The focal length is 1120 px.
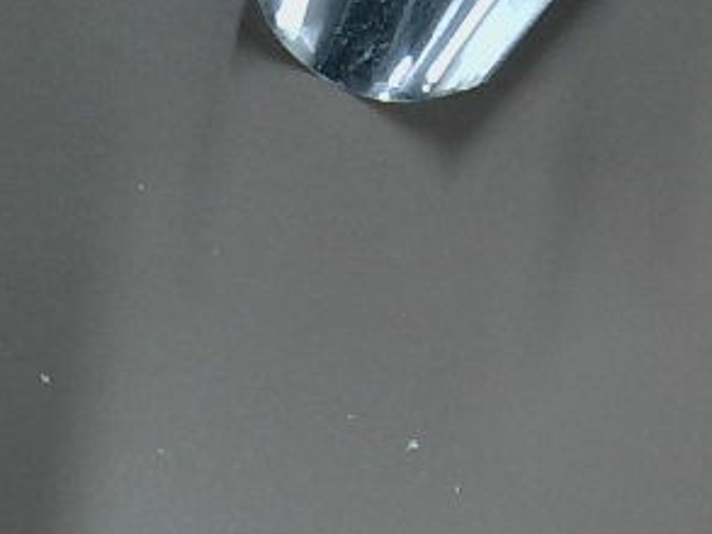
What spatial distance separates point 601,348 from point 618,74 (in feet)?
0.25

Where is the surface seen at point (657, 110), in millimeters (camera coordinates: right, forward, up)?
(82, 319, 43)

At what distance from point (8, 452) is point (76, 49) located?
0.366ft

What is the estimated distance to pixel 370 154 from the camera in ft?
1.02

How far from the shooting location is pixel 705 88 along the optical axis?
1.050ft

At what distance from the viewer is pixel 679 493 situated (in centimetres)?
32.1

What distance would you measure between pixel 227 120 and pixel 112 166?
0.110 ft

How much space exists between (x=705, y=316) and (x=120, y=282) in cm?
16.3

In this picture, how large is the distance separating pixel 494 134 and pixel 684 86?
0.05 metres

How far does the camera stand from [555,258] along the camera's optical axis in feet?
1.04

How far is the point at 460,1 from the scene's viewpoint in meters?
0.30

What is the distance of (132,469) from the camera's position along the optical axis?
0.30 metres

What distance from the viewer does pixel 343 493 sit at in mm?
311

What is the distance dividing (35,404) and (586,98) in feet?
0.57

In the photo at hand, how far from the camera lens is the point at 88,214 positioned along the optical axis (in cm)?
30.4

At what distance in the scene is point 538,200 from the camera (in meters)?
0.32

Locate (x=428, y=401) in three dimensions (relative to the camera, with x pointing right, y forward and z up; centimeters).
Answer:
(2.0, 31.3, -3.8)

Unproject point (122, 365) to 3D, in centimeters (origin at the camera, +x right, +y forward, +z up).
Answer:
(-6.4, 30.5, -2.7)
